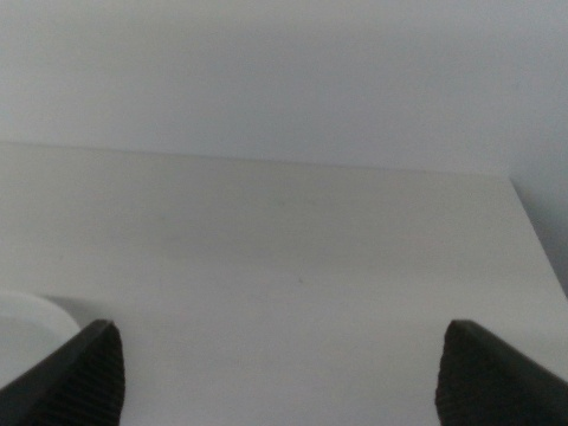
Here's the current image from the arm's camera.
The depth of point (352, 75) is 59.8 cm.
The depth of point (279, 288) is 46.7 cm.
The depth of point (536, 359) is 40.9 cm.
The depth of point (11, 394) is 8.0 cm.
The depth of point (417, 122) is 61.8 cm.
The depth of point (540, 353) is 41.4 cm.
